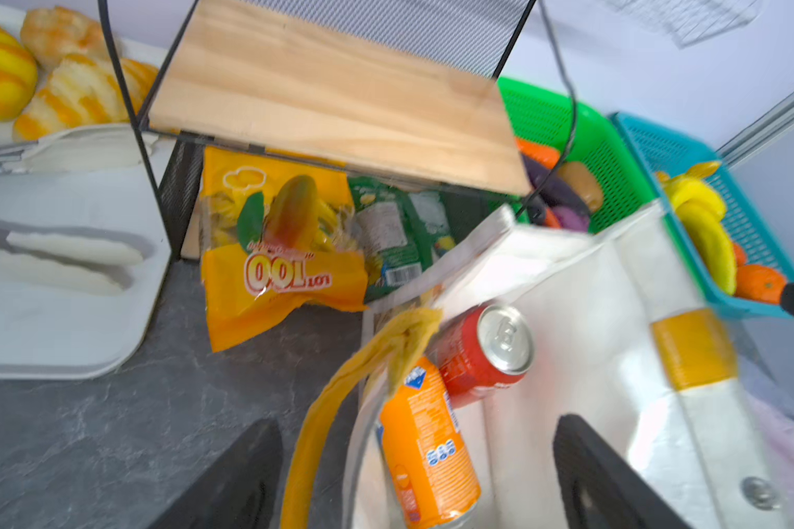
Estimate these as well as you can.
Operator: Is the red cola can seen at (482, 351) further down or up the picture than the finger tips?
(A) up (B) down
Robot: (A)
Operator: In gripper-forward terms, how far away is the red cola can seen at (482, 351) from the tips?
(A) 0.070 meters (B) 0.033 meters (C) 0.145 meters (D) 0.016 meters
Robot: (C)
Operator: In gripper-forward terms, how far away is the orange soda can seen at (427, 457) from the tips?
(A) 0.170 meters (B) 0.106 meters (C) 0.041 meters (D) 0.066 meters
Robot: (B)
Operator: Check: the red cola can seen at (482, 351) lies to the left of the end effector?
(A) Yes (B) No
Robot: (B)
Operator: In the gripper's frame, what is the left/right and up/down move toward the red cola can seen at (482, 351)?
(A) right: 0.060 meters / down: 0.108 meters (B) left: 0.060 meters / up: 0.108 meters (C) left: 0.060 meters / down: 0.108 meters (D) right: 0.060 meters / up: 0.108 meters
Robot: (A)
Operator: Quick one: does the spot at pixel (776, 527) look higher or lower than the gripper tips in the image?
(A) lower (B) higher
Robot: (A)
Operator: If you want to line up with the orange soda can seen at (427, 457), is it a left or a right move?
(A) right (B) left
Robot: (A)
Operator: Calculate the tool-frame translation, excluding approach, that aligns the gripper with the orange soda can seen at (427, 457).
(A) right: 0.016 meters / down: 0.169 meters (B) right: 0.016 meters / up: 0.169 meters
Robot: (A)
